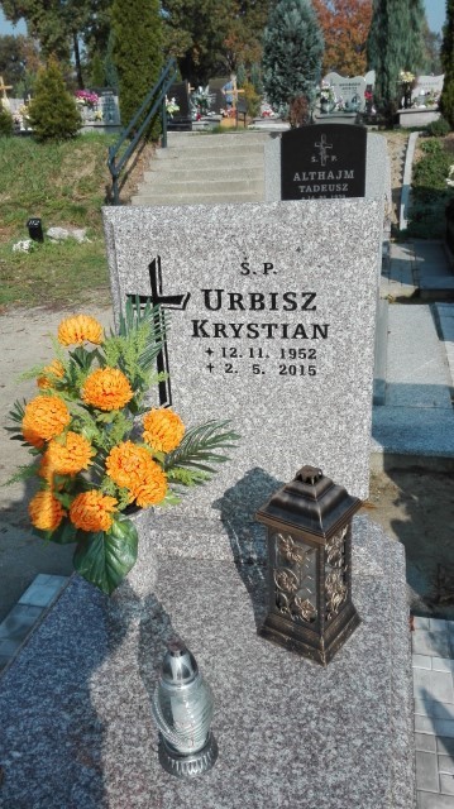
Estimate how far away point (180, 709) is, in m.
0.948
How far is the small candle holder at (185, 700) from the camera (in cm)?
100.2
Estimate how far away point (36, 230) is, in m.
6.095
